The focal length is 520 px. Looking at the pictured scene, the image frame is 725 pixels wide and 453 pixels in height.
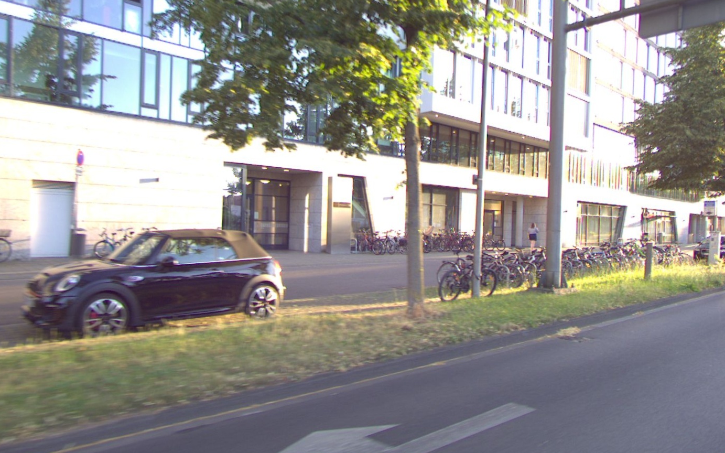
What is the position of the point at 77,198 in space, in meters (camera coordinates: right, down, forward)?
(-9.44, -0.88, 16.47)

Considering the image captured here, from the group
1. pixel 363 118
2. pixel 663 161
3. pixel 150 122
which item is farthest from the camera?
pixel 663 161

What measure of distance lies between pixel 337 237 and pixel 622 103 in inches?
1404

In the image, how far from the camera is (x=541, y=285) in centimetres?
1219

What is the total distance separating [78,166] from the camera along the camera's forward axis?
43.9ft

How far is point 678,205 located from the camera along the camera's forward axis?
194 ft

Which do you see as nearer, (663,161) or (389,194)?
(663,161)

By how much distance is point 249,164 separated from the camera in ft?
71.8

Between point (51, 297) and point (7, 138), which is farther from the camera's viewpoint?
point (7, 138)

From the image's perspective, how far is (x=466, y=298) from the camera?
10.2 m

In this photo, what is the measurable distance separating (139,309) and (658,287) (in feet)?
39.4

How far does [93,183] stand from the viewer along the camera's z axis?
16.8 meters

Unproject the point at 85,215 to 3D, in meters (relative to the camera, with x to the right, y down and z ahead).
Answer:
(-9.27, -0.35, 16.65)

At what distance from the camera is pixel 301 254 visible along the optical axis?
71.3 ft

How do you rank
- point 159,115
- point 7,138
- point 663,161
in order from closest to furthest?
point 7,138, point 159,115, point 663,161

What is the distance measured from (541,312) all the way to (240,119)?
19.3 ft

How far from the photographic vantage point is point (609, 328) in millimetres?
8850

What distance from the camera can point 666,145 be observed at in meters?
23.3

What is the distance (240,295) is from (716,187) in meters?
30.2

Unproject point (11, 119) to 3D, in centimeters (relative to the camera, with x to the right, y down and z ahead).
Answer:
(-1078, -315, 1506)

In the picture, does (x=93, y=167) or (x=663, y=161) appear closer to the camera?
(x=93, y=167)

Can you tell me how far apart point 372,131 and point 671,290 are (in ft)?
27.1

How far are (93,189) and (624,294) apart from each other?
15689mm
